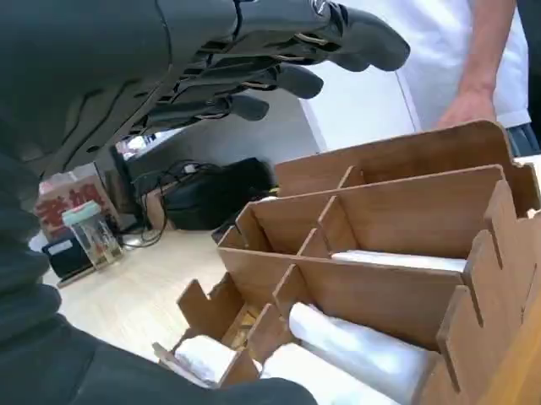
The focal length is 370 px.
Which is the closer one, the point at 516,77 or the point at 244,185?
the point at 516,77

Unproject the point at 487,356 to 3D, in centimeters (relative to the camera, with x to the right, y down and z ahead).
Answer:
(8.1, 5.8, 12.7)

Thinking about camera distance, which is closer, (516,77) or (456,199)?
(456,199)

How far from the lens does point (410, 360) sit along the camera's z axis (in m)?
0.143

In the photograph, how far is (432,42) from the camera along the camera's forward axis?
23.72 inches

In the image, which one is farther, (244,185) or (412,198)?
(244,185)

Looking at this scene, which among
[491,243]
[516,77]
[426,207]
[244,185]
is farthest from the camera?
[244,185]

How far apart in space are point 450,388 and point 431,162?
0.118 m

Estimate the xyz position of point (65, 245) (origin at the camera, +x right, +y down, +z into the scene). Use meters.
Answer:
(-0.583, 0.123, 1.107)

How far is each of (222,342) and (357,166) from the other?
0.542 feet

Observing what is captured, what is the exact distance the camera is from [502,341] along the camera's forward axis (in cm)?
13.4

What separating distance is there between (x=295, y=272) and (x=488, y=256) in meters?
0.103

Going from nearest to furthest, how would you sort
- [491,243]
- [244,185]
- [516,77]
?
1. [491,243]
2. [516,77]
3. [244,185]

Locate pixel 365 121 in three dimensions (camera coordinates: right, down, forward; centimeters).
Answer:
(13.4, -11.5, 50.2)

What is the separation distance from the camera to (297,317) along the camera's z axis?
19.3 cm

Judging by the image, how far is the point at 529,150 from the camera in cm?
58.6

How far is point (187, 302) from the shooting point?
0.276 m

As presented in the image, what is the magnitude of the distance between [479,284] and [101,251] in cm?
100.8

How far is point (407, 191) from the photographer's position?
0.605 ft

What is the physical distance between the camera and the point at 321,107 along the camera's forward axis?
0.467 m

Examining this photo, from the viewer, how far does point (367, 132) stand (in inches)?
19.71

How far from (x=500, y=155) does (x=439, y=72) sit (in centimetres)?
52.7

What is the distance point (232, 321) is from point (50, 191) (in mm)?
1221
